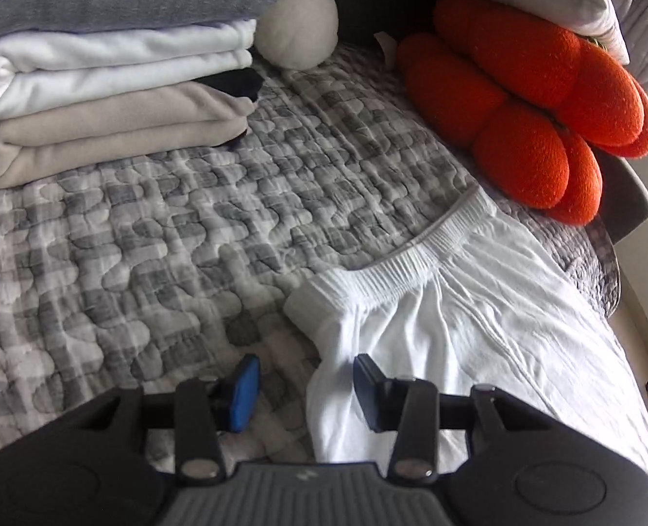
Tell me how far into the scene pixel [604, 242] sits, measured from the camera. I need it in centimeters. Roughly 51 cm.
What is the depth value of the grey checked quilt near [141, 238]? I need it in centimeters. Roughly 18 cm.
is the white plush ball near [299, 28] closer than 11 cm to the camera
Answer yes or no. No.
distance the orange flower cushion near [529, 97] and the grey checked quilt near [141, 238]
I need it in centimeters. Roughly 41 cm.
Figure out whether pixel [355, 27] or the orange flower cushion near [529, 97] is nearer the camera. The orange flower cushion near [529, 97].
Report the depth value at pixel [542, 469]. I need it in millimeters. Roughly 54 mm.
